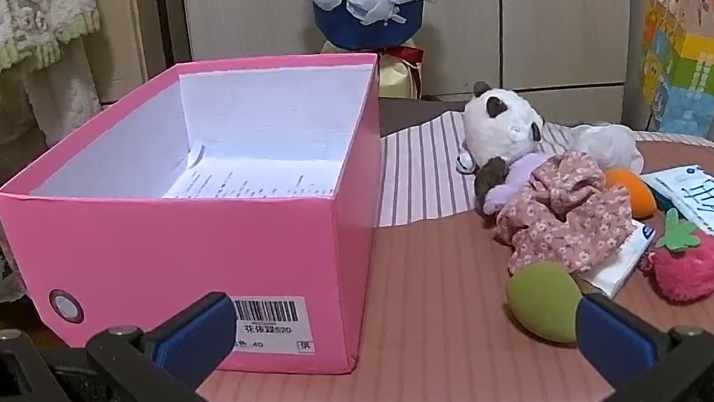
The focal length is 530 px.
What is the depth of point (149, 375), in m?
0.08
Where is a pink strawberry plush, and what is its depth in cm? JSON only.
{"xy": [687, 265], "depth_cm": 30.3}
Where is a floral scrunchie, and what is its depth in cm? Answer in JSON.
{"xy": [566, 215], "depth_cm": 35.0}
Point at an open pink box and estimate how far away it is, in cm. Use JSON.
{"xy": [224, 233], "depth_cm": 23.2}
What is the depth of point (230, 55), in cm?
112.5
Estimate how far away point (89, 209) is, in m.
0.23
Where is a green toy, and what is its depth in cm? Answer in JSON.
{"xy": [541, 301], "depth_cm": 28.8}
